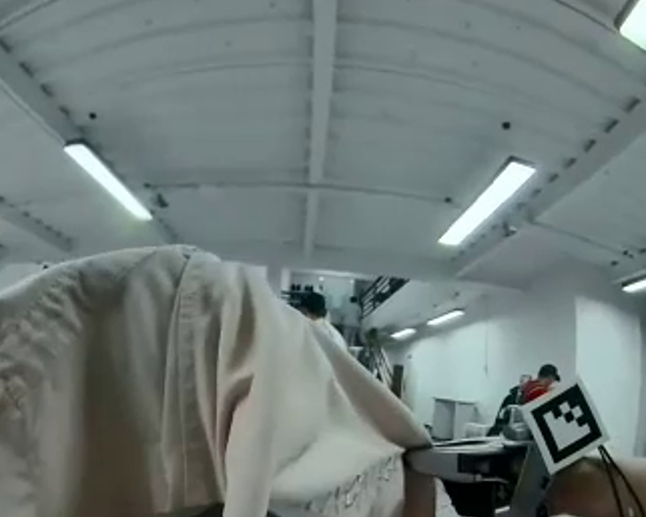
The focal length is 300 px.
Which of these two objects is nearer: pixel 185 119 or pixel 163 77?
pixel 163 77

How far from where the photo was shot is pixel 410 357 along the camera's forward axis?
6.346 metres

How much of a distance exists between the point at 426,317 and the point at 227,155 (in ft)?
14.825

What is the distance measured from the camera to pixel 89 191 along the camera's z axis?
282.4 cm

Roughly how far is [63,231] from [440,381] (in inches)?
277.51

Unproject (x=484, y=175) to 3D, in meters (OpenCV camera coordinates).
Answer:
(1.392, -0.752, 2.700)

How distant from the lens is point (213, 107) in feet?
6.909

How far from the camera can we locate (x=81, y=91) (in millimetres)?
1703

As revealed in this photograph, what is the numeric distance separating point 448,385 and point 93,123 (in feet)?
21.035

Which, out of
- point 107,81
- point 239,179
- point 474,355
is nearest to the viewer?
point 107,81

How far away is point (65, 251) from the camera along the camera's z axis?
11.773 ft

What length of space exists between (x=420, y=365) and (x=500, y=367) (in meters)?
1.719

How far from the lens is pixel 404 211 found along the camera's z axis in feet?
11.087

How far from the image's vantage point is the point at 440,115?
2.161m

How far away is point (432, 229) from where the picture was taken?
3671 mm

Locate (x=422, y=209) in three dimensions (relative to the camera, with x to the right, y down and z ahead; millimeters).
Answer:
(1025, -523, 3321)

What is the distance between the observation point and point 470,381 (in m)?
5.133

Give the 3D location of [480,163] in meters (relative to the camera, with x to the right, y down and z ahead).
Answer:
(1.294, -0.811, 2.570)

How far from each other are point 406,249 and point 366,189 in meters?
1.594

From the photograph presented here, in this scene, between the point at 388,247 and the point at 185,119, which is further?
the point at 388,247

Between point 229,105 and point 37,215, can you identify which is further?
point 37,215

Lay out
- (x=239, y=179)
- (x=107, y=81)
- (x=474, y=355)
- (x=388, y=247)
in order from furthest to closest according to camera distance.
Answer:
(x=474, y=355) → (x=388, y=247) → (x=239, y=179) → (x=107, y=81)

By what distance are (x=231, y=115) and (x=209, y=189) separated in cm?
83.8
